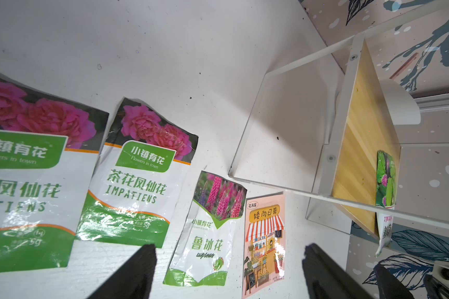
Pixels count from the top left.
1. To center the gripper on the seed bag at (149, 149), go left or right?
I'd say left.
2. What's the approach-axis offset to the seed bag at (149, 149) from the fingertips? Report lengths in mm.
Roughly 127 mm ahead of the tips.
